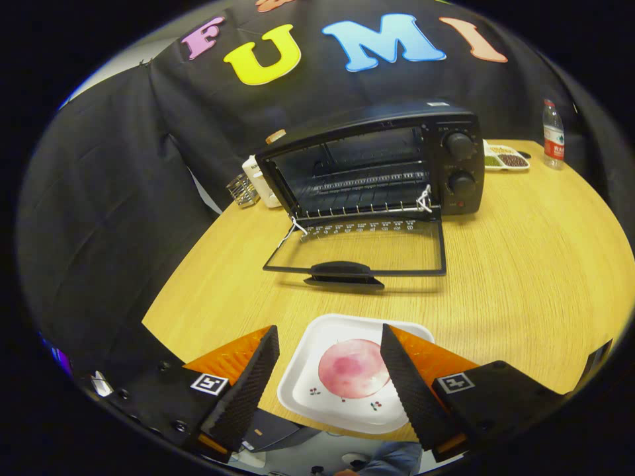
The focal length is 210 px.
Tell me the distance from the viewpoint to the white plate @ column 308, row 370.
I'd estimate 20.2 cm.

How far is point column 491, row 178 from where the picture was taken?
About 31.8 cm.

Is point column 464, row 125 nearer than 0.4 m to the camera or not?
yes

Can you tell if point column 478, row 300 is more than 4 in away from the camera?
yes

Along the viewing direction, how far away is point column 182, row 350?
The camera is 28.0 cm from point column 182, row 350.

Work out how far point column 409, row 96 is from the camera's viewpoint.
I'd say 47.2 cm.

